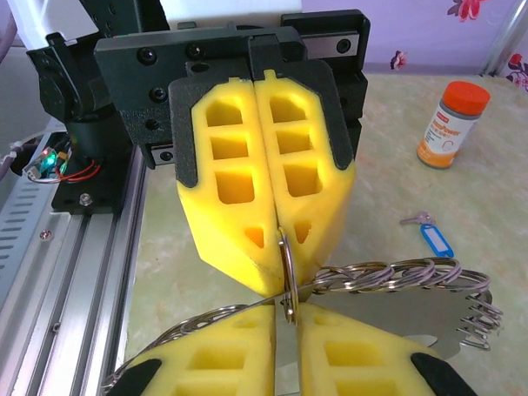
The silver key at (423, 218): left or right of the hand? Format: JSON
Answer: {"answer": "right"}
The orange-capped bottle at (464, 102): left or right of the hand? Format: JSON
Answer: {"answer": "right"}
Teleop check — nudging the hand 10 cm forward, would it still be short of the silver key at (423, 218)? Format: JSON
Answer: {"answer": true}
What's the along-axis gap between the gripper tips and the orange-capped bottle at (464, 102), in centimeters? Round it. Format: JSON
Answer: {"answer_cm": 34}
